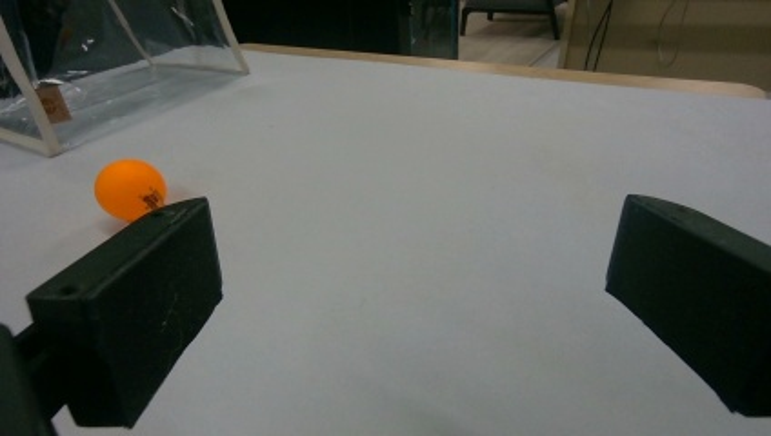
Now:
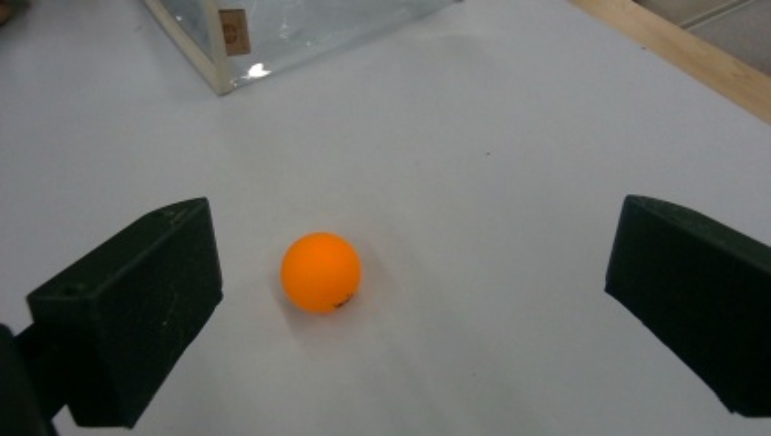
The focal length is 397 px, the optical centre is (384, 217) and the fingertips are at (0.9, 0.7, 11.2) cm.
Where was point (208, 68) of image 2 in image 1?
[30, 142]
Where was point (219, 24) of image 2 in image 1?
[37, 100]
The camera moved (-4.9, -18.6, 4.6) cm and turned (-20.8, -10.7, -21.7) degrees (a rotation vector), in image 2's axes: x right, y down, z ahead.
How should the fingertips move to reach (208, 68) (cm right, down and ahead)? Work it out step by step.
In image 1: (30, 142)
Lens distortion: small
Corrected for the turn = (30, 142) rotated by (20.8, 10.7, 21.7) degrees = (171, -129)
Shift in y = -129 - 68 = -197 px
Pixels from centre = -129 - 217 = -346 px
Depth = (focal length * move down - pixels from centre * move ahead) / shift = (397 * (-18.6) - (-346) * 4.6) / (-197) = (-7384.2 - (-1591.6)) / (-197) = -5792.6 / (-197) = 29.4 cm
Right of the camera: about -13.2 cm
Down from the camera: about -11.2 cm
Offset = (right, down, depth) - fingertips = (-13.2, -11.2, 29.4) - (0.9, 0.7, 11.2) = (-14.1, -11.9, 18.2) cm
Is that point where the fingertips would close? no
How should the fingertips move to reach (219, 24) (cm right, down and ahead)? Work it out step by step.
In image 1: (37, 100)
Lens distortion: small
Corrected for the turn = (37, 100) rotated by (20.8, 10.7, 21.7) degrees = (183, -182)
Shift in y = -182 - 24 = -206 px
Pixels from centre = -182 - 217 = -399 px
Depth = (focal length * move down - pixels from centre * move ahead) / shift = (397 * (-18.6) - (-399) * 4.6) / (-206) = (-7384.2 - (-1835.4)) / (-206) = -5548.8 / (-206) = 26.9 cm
Right of the camera: about -11.3 cm
Down from the camera: about -13.2 cm
Offset = (right, down, depth) - fingertips = (-11.3, -13.2, 26.9) - (0.9, 0.7, 11.2) = (-12.2, -13.9, 15.7) cm
Is that point where the fingertips would close? no
